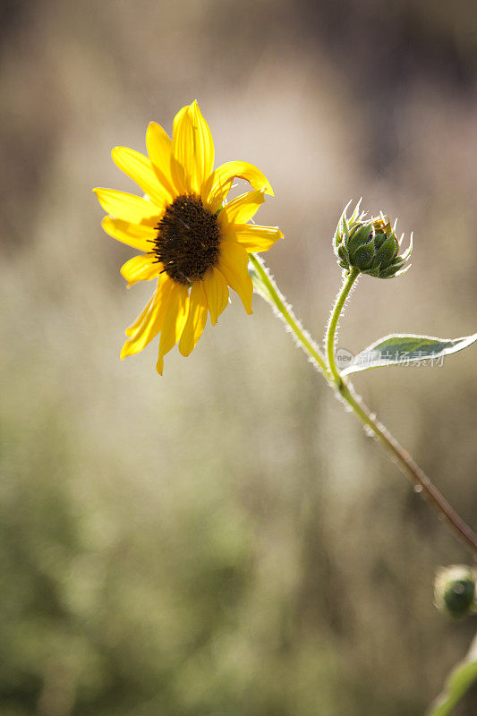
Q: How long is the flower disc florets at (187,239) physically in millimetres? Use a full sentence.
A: The longest side of the flower disc florets at (187,239) is approximately 27 millimetres.
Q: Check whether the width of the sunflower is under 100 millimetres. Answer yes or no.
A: yes
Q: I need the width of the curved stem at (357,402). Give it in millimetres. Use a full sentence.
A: The width across the curved stem at (357,402) works out to 3 millimetres.
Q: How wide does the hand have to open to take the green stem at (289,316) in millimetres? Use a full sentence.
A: In reality, the green stem at (289,316) is 3 millimetres wide.
